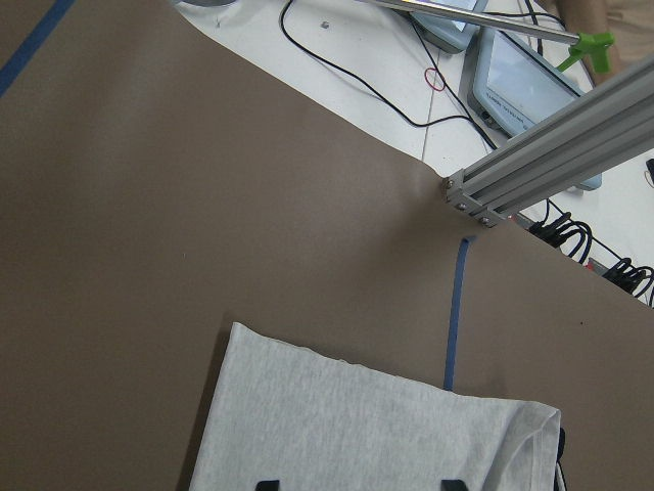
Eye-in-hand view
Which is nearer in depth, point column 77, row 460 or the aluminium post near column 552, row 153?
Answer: point column 77, row 460
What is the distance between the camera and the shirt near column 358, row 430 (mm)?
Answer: 354 mm
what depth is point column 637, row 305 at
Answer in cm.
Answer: 61 cm
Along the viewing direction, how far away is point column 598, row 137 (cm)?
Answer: 37 cm
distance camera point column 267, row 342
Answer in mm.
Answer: 338 mm
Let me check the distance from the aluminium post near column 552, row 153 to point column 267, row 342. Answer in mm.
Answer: 283 mm
